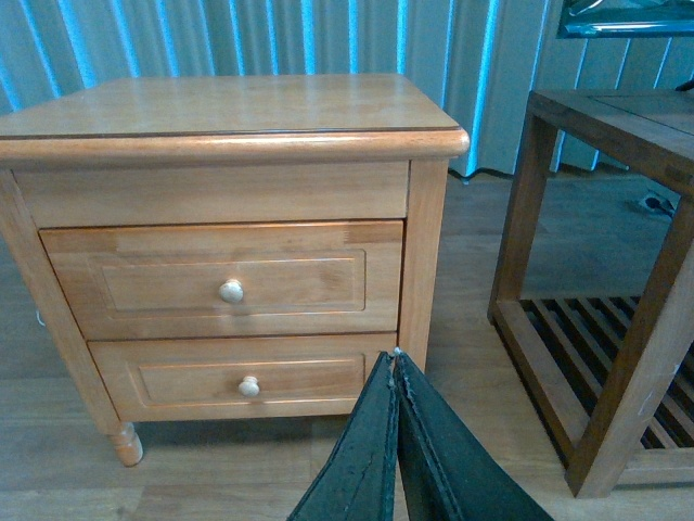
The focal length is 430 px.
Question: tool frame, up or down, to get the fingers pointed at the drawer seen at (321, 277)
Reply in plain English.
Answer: Go down.

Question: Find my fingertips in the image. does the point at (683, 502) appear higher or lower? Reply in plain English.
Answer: The point at (683, 502) is lower in the image.

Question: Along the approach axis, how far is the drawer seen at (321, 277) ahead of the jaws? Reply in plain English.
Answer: Around 0.326 metres to go.

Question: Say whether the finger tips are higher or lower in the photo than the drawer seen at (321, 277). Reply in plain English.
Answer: The finger tips are lower in the photo.

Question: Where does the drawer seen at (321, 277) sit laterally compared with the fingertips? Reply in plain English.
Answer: I'd say 0.038 metres left.

